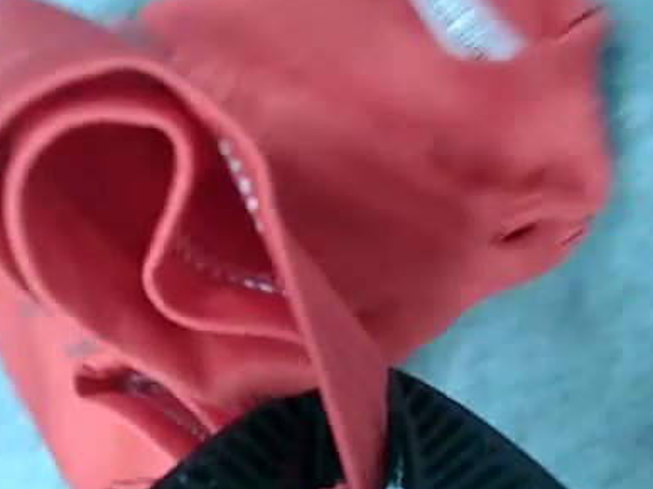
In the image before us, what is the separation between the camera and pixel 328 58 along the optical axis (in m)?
0.183

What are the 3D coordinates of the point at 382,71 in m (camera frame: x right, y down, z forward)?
(0.013, -0.041, 0.184)

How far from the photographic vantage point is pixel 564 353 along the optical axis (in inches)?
8.95

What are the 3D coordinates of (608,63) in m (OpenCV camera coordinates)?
(0.077, -0.050, 0.207)

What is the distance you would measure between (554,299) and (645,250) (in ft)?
0.097

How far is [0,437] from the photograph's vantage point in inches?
9.81

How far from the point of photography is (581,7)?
19.6 centimetres

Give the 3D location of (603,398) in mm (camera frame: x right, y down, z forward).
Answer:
(85, 48, 230)

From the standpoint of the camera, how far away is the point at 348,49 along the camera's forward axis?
183mm

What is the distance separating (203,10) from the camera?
0.608ft

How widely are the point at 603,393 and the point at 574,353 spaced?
0.054 ft

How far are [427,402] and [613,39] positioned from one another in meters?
0.133

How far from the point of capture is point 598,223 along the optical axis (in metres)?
0.216

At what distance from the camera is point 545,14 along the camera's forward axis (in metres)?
0.188

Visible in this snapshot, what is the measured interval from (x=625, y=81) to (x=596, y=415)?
10.1cm

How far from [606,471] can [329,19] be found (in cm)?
16.1

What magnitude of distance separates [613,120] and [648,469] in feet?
0.363

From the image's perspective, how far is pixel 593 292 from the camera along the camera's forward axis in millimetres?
222
